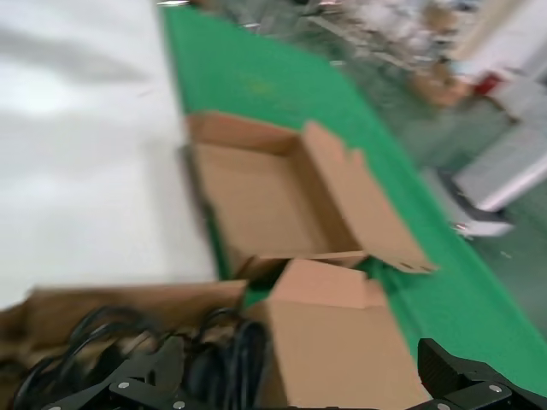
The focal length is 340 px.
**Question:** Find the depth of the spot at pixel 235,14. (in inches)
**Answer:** 124.8

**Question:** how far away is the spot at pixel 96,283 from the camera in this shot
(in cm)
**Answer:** 31.8

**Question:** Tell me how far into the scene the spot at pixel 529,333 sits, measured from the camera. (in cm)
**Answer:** 61.5

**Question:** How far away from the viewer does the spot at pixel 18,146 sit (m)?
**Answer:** 0.369

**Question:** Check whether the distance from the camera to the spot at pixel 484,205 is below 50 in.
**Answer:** No.

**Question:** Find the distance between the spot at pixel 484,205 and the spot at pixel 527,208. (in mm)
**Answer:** 1898

